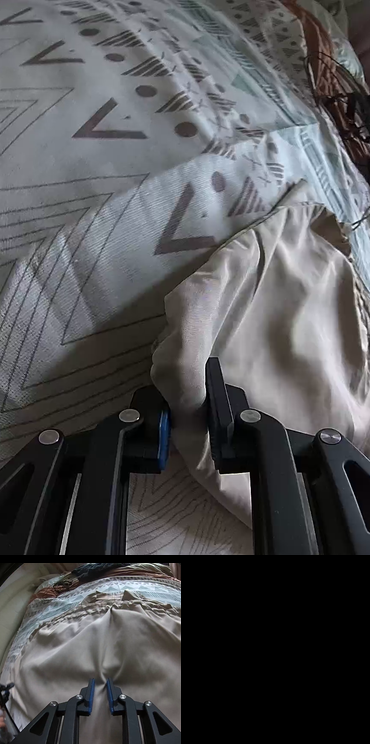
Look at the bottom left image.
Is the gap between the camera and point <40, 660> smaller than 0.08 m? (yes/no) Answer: No
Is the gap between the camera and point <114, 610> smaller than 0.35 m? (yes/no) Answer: Yes
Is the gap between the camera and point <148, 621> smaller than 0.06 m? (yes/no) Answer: No
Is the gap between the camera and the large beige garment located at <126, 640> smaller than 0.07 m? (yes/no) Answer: No
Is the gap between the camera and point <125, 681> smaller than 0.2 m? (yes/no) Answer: Yes
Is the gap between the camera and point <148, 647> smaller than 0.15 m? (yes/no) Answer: Yes
